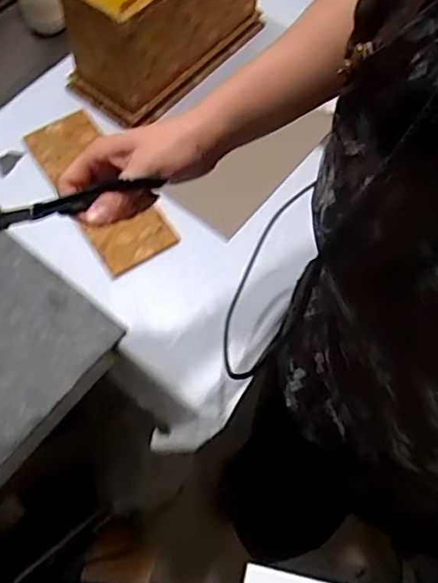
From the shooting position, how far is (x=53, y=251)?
0.76 metres

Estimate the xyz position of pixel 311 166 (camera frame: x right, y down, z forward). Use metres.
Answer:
(0.133, -0.182, 0.833)

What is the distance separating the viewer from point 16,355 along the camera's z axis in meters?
0.70

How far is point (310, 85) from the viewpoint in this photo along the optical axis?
456 mm

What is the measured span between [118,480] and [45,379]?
0.43 m

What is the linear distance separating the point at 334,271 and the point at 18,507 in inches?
33.17

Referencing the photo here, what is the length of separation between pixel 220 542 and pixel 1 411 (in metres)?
0.80

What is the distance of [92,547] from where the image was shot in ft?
3.34

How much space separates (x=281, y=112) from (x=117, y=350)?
0.38 metres

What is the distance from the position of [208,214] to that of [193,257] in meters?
0.15

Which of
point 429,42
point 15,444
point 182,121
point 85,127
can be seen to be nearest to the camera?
point 429,42

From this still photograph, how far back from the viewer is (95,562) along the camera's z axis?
103.4 centimetres

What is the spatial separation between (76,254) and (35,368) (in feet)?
0.54

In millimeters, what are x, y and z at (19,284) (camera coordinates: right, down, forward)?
(-262, -9, 740)

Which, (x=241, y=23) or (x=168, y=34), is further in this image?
(x=241, y=23)

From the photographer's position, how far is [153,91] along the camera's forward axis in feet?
2.83

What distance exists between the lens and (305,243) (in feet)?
2.55

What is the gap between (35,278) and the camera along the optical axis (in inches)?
29.46

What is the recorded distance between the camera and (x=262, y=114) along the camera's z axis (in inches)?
17.94

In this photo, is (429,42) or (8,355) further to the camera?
(8,355)

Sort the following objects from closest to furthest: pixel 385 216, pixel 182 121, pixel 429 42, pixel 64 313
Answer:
pixel 429 42 → pixel 385 216 → pixel 182 121 → pixel 64 313

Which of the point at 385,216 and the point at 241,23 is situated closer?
the point at 385,216

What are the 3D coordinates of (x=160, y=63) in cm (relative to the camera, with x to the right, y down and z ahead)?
(-8.7, -33.9, 82.7)
